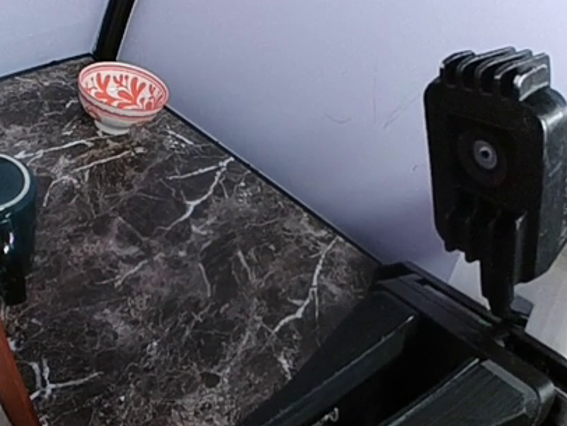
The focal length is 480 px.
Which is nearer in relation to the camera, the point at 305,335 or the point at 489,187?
the point at 489,187

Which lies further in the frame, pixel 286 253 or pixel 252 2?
pixel 252 2

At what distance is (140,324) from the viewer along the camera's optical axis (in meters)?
0.392

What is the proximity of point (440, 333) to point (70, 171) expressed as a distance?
1.511 feet

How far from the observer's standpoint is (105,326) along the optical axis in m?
0.376

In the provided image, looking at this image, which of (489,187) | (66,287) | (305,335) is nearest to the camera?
(489,187)

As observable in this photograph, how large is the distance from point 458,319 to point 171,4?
686mm

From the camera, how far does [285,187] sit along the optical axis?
71.6 centimetres

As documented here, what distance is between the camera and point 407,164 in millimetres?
615

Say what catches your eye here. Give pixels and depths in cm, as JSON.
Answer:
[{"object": "patterned bowl", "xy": [124, 92], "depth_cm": 59.6}]

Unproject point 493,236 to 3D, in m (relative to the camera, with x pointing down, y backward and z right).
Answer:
(0.005, -0.108, 0.051)

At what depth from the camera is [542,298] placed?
127mm

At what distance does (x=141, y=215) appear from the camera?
0.489m

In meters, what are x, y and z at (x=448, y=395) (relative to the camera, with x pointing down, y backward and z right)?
(0.045, -0.109, 0.042)

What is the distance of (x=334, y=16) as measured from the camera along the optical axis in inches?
22.91

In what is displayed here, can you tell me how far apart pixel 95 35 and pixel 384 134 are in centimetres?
48.7

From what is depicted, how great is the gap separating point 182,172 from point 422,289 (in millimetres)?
455

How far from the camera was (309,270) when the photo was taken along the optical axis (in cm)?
54.0
